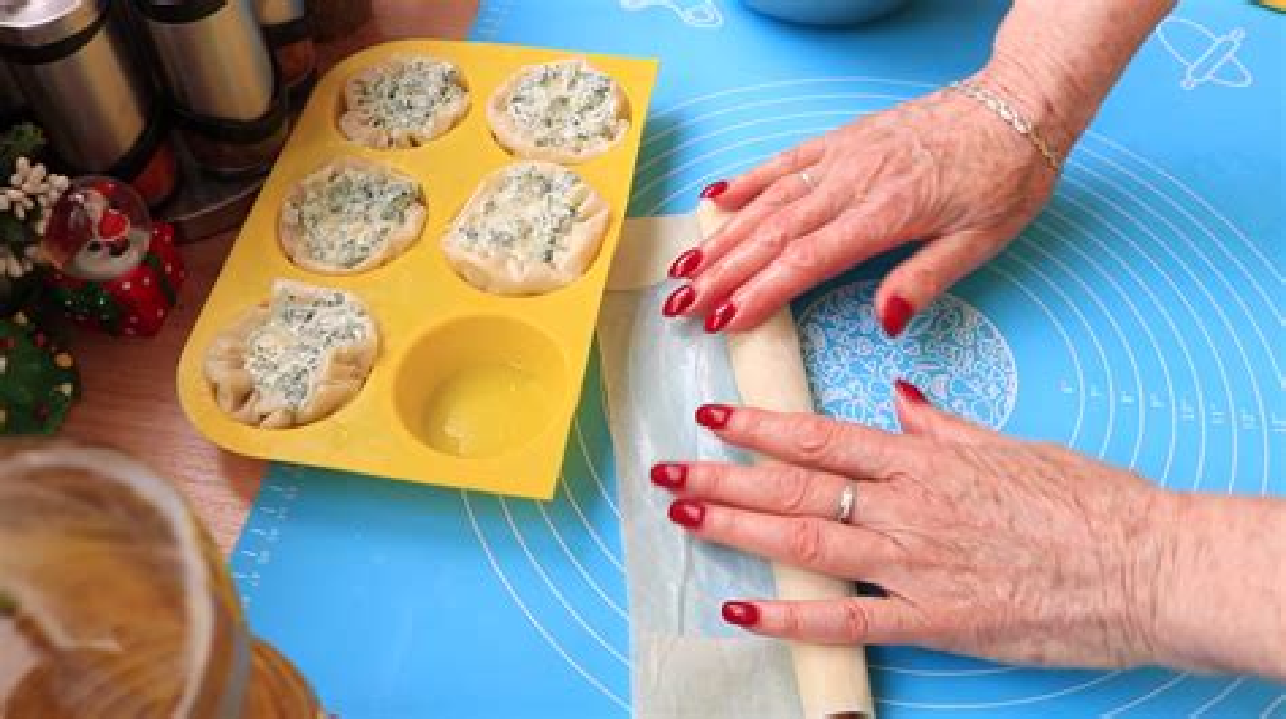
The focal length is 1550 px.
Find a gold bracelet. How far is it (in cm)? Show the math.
Location: (1010, 120)
Endpoints: (953, 82), (1062, 161)
Apparent size = sqrt((1062 - 953)^2 + (161 - 82)^2) = 135 px
Real size ≈ 6.2 cm
Depth = focal length * real size / apparent size = 1550 * 6.2 / 135 = 71.2 cm
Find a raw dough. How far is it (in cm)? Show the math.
Location: (294, 356)
Endpoints: (215, 394), (370, 318)
Apparent size = sqrt((370 - 215)^2 + (394 - 318)^2) = 173 px
Real size ≈ 7.2 cm
Depth = focal length * real size / apparent size = 1550 * 7.2 / 173 = 64.5 cm
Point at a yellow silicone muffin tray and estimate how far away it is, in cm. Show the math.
Location: (424, 313)
Endpoints: (370, 470), (522, 47)
Apparent size = sqrt((522 - 370)^2 + (470 - 47)^2) = 449 px
Real size ≈ 19.4 cm
Depth = focal length * real size / apparent size = 1550 * 19.4 / 449 = 67.0 cm
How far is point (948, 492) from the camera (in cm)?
60.5
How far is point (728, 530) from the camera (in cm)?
61.3
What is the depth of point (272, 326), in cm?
65.3
